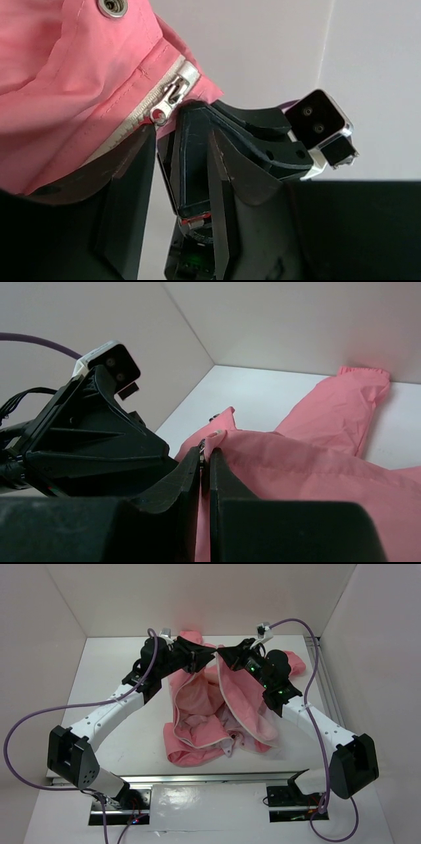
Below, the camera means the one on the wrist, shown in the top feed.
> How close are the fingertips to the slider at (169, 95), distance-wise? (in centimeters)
I'd put it at 2 centimeters.
